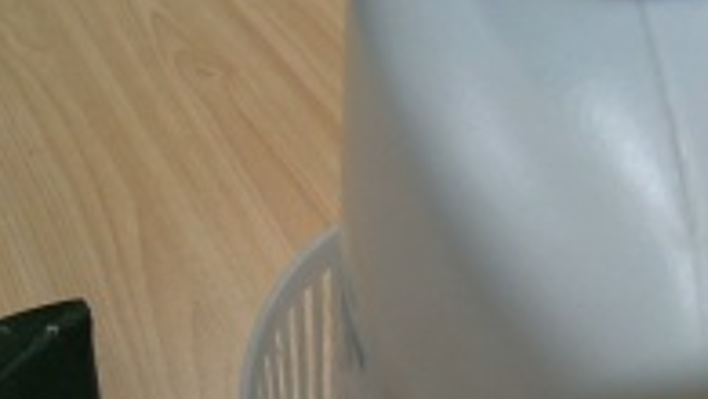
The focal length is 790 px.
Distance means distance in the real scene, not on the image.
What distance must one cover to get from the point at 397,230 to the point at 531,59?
2.4 centimetres

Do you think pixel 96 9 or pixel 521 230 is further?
pixel 96 9

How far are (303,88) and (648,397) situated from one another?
34.6cm

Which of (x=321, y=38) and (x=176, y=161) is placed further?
(x=321, y=38)

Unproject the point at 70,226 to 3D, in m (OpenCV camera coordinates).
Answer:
(-0.116, 0.012, 0.335)

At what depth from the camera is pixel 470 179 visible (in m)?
0.07

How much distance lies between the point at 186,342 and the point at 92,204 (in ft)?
0.28

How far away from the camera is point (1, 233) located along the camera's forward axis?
33.3 cm

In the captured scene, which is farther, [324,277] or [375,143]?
[324,277]

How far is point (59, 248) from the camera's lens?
1.070ft

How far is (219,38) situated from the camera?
43.0 cm

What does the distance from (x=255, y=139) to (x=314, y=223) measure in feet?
0.20

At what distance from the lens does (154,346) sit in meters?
0.29

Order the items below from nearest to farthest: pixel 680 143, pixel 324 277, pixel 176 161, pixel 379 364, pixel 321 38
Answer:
pixel 680 143
pixel 379 364
pixel 324 277
pixel 176 161
pixel 321 38

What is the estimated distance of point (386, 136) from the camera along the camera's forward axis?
8.4 centimetres

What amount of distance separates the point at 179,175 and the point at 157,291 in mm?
65

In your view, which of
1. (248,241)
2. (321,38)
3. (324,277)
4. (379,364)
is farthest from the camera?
(321,38)

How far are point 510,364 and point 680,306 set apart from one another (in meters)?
0.02

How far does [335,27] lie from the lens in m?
0.44

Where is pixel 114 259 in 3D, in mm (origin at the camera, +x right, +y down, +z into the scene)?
(-95, 25, 322)

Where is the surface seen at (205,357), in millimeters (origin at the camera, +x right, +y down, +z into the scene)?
(-54, 58, 289)

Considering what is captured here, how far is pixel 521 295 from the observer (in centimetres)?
7.0

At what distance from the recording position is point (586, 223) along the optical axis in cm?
6.8
